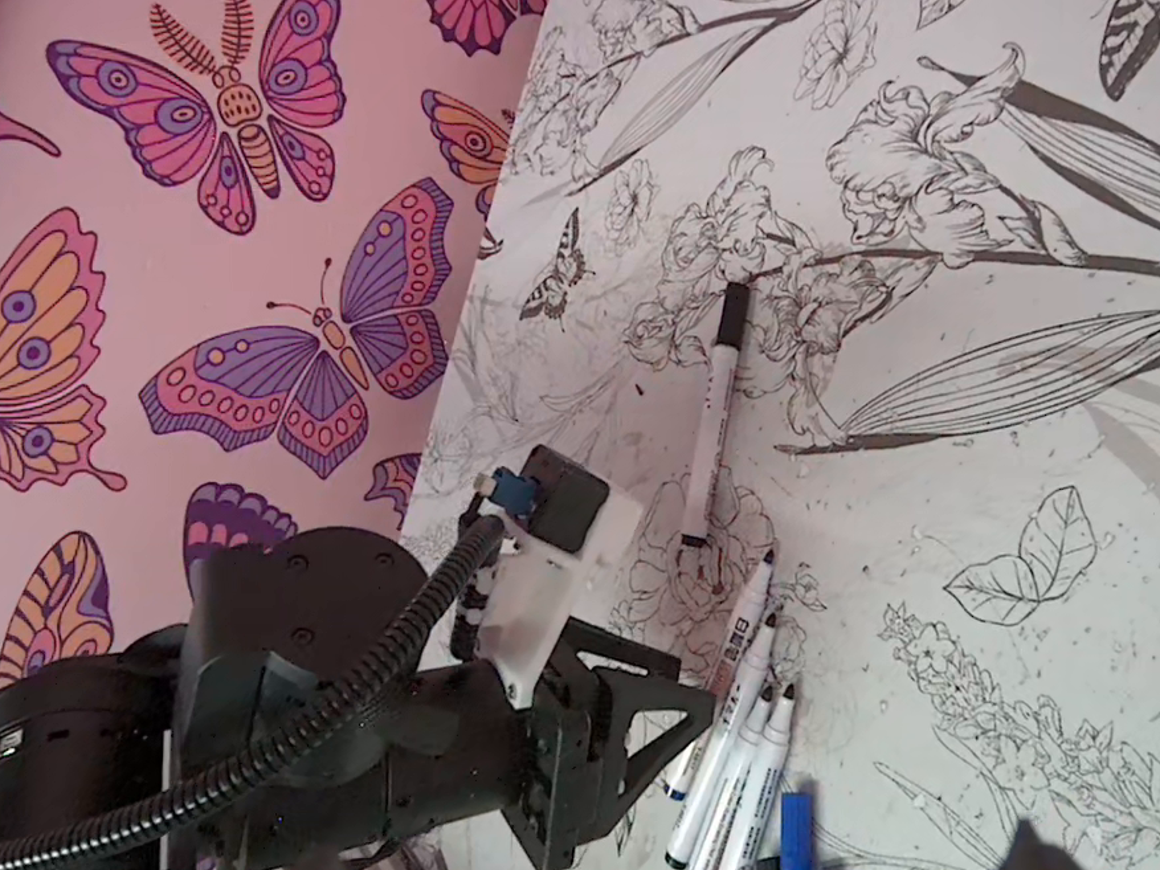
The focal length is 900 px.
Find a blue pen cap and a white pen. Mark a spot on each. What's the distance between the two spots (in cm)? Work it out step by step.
Blue pen cap: pixel (799, 801), depth: about 39.3 cm
White pen: pixel (711, 785), depth: about 42.6 cm
Difference in the image plane: about 3.8 cm
Depth difference = 42.6 - 39.3 = 3.3 cm
Straight-line distance = sqrt(difference in the image plane^2 + depth difference^2) = sqrt(3.8^2 + 3.3^2) = 5.0 cm
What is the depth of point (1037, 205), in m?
0.380
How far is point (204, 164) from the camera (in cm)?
69.4
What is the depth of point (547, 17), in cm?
76.4
